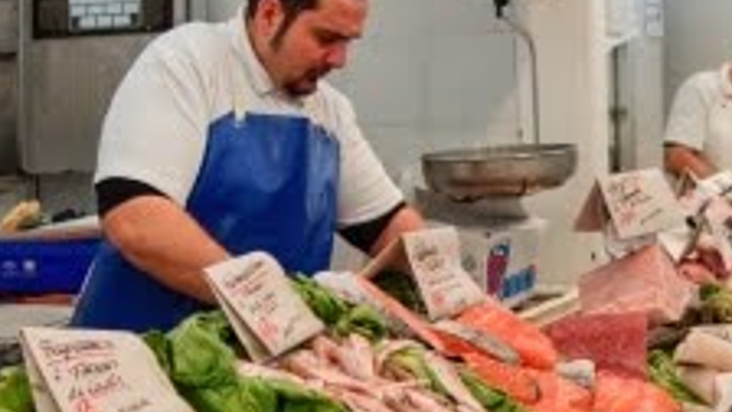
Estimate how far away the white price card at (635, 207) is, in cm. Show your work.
Endpoints: (577, 217), (683, 217)
Real size ≈ 38.3 cm
Apparent size = 683 − 577 = 106 px
Focal length ≈ 1680 px
Depth = focal length × real size / apparent size = 1680 × 38.3 / 106 = 607.0 cm
